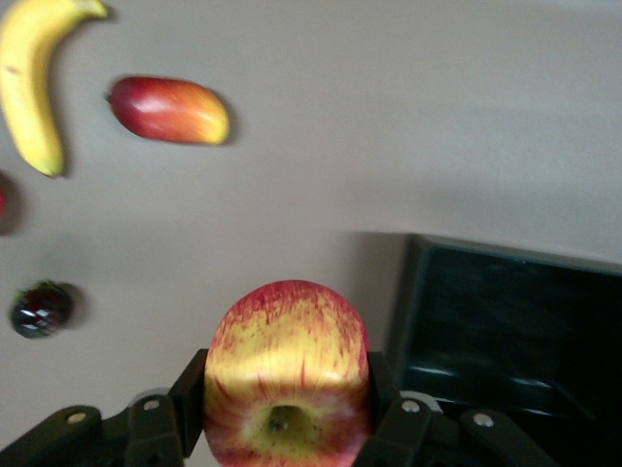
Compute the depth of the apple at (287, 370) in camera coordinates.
about 4.8 inches

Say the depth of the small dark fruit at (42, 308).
about 16.4 inches

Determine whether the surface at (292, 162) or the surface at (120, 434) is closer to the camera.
the surface at (120, 434)

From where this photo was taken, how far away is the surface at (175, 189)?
about 17.2 inches

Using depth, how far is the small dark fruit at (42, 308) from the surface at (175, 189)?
about 7.8 inches

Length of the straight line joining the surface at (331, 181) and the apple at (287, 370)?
about 13.4 inches

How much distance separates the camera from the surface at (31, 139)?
about 15.3 inches

